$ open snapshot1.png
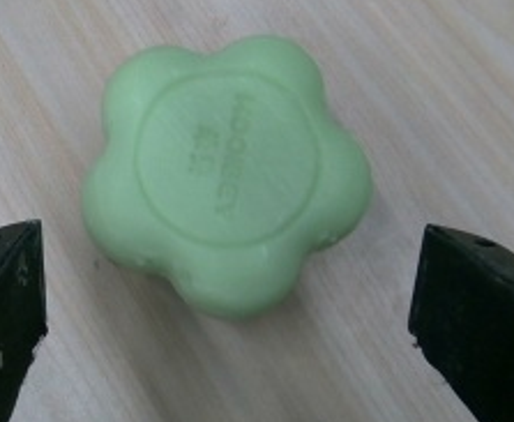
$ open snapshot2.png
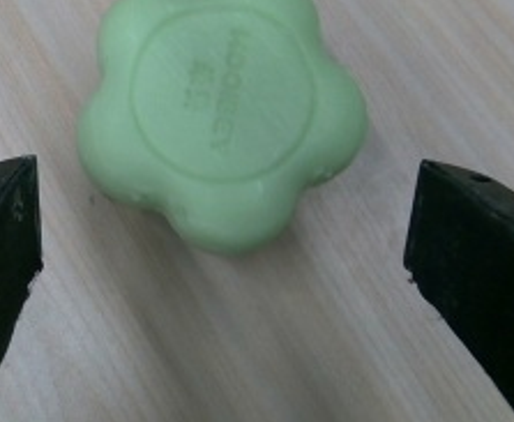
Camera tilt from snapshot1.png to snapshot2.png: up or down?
Down

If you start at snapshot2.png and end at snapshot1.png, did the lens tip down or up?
Up

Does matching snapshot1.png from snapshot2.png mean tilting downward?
No

